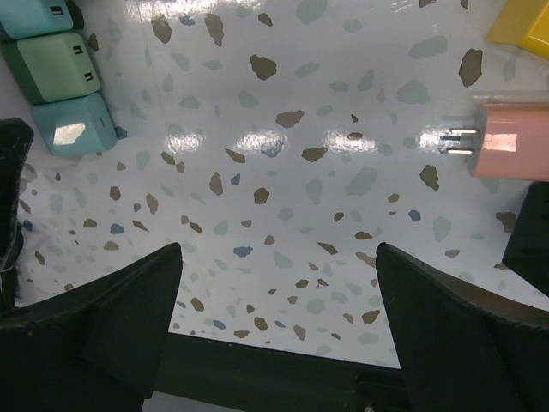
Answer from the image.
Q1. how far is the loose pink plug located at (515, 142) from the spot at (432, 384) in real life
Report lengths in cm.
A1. I'd say 15.1 cm.

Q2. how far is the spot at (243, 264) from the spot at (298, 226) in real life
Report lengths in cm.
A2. I'd say 7.1 cm.

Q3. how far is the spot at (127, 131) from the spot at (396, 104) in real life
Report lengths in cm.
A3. I'd say 21.3 cm.

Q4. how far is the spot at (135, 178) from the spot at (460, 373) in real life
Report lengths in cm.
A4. I'd say 28.8 cm.

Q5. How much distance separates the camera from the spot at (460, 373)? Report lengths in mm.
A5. It's roughly 80 mm from the lens.

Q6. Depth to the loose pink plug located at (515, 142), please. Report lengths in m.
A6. Somewhere near 0.183 m.

